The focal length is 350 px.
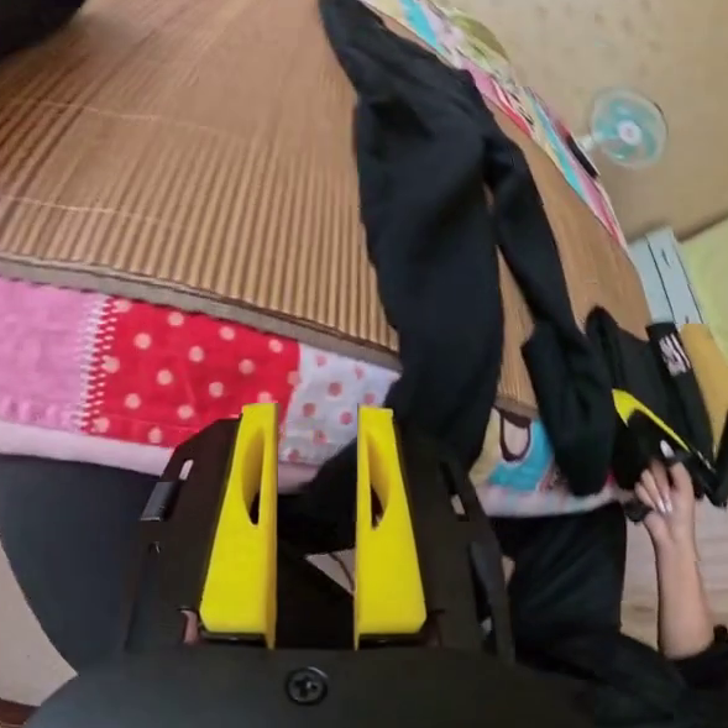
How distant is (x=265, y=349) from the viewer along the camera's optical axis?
0.239 m

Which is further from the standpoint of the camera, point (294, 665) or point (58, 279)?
point (58, 279)

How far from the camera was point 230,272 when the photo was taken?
0.770ft

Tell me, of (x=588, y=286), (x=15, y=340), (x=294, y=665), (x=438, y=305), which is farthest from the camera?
(x=588, y=286)

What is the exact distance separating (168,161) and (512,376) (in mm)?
422

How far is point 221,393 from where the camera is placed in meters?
0.222

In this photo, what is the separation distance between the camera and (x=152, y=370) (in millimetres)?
196

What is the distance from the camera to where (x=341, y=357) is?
276mm

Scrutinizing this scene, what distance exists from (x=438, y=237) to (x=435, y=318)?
90 millimetres

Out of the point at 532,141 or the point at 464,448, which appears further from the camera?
the point at 532,141

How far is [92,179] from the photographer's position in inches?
7.56

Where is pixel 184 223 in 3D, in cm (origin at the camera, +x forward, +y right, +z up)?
(22.5, -12.6, 10.7)

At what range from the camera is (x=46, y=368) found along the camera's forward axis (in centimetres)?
15.9

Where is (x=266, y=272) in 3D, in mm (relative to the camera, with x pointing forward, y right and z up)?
(253, -72, 70)

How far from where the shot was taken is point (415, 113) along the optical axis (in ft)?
1.336

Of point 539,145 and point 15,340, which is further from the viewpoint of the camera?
point 539,145

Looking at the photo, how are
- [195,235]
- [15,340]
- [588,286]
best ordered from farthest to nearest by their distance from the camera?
1. [588,286]
2. [195,235]
3. [15,340]

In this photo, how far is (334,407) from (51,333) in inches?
8.26

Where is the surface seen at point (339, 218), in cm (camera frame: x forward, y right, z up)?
(32.0, -2.1, 13.9)

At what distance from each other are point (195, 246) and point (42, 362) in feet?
0.427

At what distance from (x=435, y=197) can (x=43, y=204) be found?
1.145ft

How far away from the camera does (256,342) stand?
0.236 metres

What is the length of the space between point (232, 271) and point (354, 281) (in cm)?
10.9
